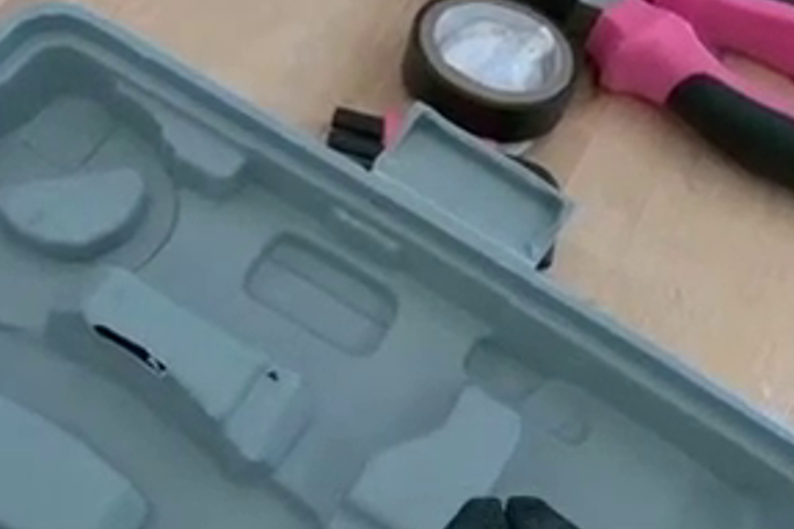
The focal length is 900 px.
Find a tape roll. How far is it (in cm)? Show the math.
Location: (492, 67)
Endpoints: (408, 38), (570, 92)
Span in pixels = √((570 - 408)² + (92 - 38)²) = 171 px
Real span ≈ 4.4 cm
Distance from the camera = focal length × real span / span in pixels = 900 × 4.4 / 171 = 23.2 cm
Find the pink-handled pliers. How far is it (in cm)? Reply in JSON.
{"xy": [652, 12], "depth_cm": 23.8}
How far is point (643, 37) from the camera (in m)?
0.236
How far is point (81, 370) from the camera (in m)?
0.184
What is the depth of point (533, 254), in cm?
19.4
